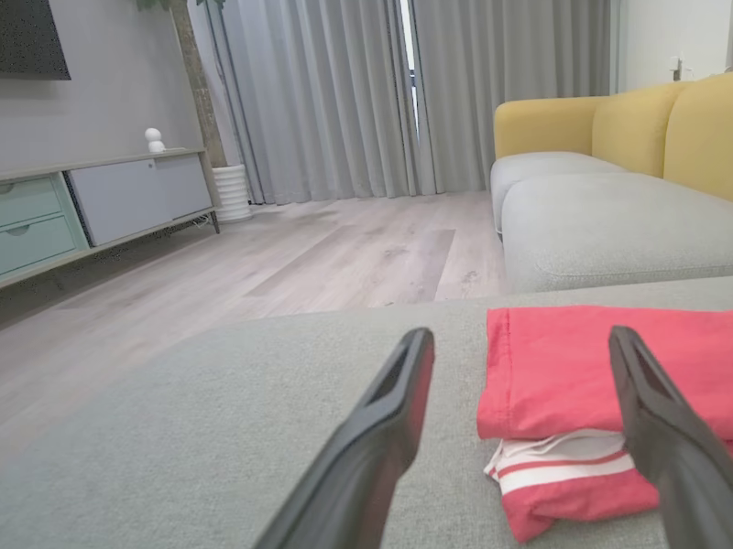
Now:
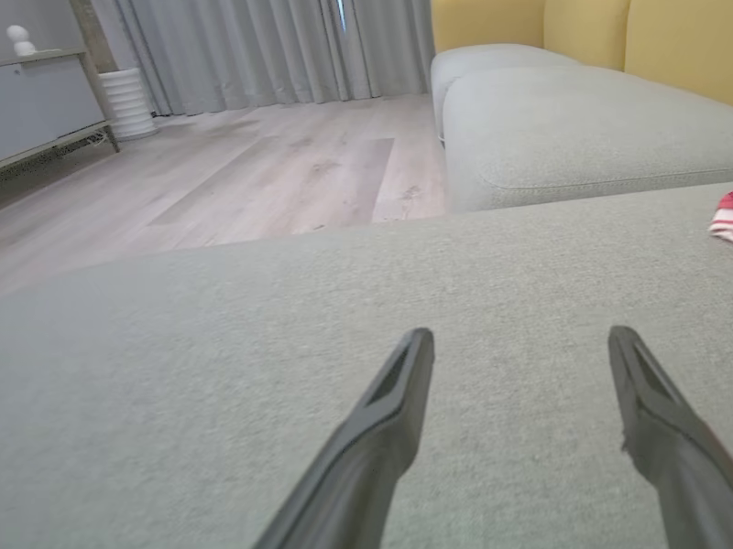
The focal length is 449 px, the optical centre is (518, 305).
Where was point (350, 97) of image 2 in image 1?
[418, 193]
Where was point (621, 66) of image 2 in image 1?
[660, 173]
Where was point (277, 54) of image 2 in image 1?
[358, 156]
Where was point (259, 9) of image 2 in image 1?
[348, 120]
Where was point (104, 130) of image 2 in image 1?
[210, 214]
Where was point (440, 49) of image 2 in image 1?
[500, 155]
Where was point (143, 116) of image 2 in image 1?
[242, 204]
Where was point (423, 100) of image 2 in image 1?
[482, 197]
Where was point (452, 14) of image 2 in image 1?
[512, 126]
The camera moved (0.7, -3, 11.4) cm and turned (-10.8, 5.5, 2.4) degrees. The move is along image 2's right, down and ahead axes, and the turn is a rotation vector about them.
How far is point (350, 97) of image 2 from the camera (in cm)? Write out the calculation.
In image 1: (418, 193)
Lens distortion: small
With the camera's turn undone = (418, 193) rotated by (10.8, -5.5, -2.4) degrees = (356, 99)
Parallax in x = 356 - 350 = 6 px, too small to triangulate
Estimated depth ~ 321.2 cm
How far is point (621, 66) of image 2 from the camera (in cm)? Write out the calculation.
In image 1: (660, 173)
Lens distortion: small
With the camera's turn undone = (660, 173) rotated by (10.8, -5.5, -2.4) degrees = (615, 74)
Parallax in y = 74 - 66 = 8 px, too small to triangulate
Estimated depth ~ 150.0 cm
